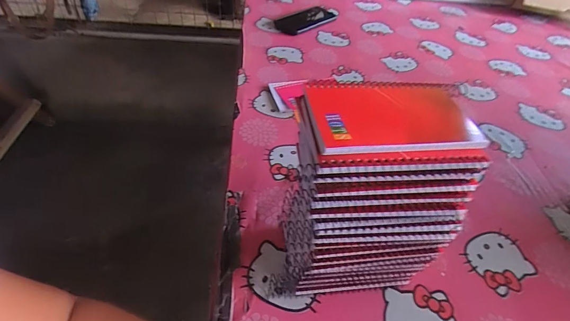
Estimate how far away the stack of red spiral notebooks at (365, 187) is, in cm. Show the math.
Opposite edges: (298, 168), (488, 167)
True span ~ 18.9 cm
Span in the image = sqrt((488 - 298)**2 + (168 - 167)**2) = 190 px
Focal length ~ 340 px
Distance = focal length * true span / span in the image = 340 * 18.9 / 190 = 33.8 cm
